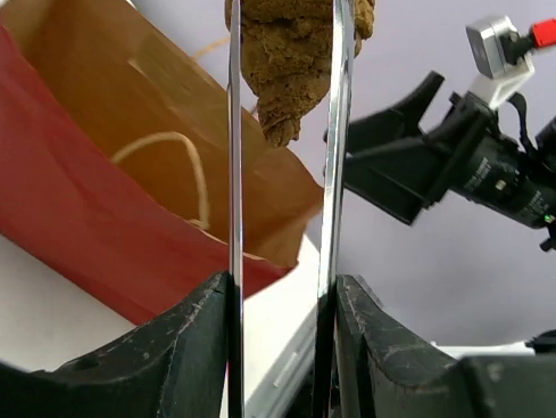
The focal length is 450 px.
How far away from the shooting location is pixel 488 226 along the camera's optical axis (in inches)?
30.50

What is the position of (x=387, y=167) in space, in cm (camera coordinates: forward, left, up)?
(33.7, -8.3, 3.1)

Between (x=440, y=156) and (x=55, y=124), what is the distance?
29.5 cm

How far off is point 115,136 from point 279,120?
38.8 cm

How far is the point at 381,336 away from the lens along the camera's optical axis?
88mm

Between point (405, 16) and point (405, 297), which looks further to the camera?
point (405, 297)

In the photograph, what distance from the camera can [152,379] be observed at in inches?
2.84

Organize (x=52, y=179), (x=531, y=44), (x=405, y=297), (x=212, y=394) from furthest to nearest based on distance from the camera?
(x=405, y=297), (x=52, y=179), (x=531, y=44), (x=212, y=394)

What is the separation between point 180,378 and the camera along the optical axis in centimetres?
8.6

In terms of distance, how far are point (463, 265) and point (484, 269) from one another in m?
0.04

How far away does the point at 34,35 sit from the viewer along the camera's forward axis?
405 millimetres

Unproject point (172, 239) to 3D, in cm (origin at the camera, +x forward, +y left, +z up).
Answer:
(40.7, 9.5, -2.8)

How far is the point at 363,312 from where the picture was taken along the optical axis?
0.10 meters

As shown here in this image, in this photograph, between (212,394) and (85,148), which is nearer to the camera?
(212,394)

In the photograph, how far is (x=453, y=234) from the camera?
80.9 cm

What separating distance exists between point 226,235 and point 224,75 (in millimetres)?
425

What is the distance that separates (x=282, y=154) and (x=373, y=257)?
492 millimetres

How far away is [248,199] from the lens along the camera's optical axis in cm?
52.0

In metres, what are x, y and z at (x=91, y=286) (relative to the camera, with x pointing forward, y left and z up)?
(0.521, 0.215, -0.090)

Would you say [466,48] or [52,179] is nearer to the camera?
[52,179]

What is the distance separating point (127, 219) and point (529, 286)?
714 millimetres

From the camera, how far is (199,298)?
0.385 feet

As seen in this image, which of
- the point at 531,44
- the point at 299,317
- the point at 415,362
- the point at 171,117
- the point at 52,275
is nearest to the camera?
the point at 415,362
